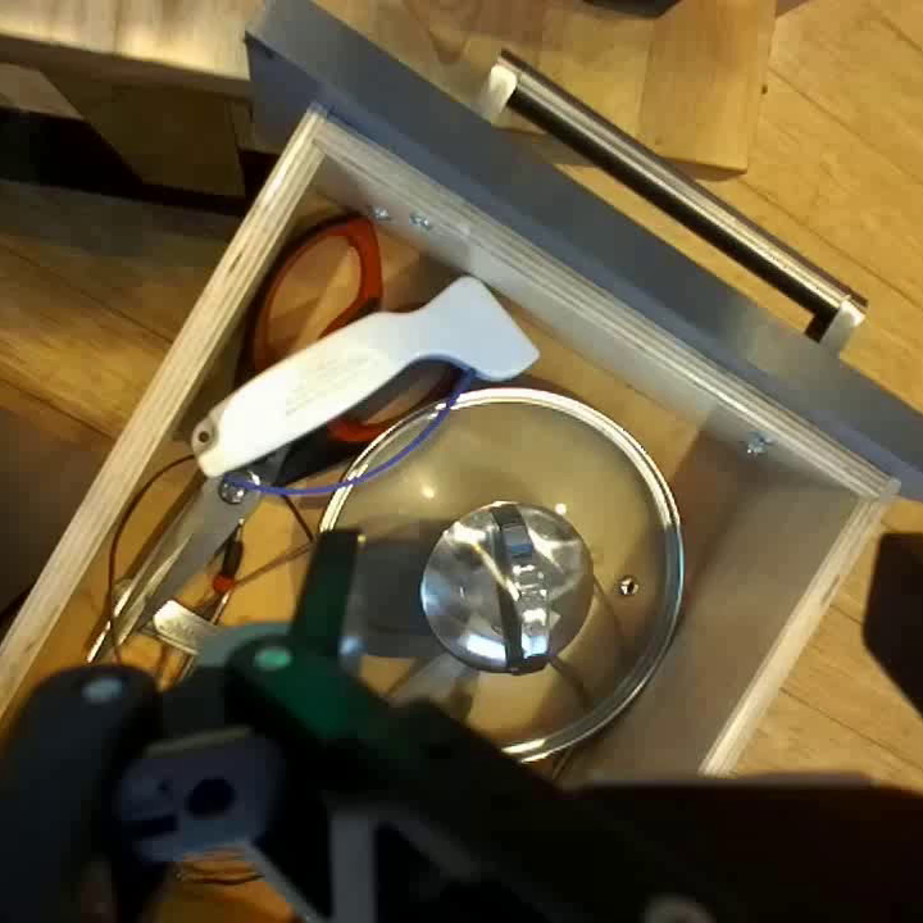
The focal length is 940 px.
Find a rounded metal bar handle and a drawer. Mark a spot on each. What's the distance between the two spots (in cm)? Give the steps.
Rounded metal bar handle: pixel (680, 191), depth ≈ 34.7 cm
Drawer: pixel (763, 578), depth ≈ 40.7 cm
Gap in the image plane ≈ 15.9 cm
Depth gap = 40.7 − 34.7 = 6.0 cm
Distance = √(gap in the image plane² + depth gap²) = √(15.9² + 6.0²) = 17.0 cm
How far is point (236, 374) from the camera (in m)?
0.404
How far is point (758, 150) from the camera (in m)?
1.157
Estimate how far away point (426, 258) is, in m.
0.406
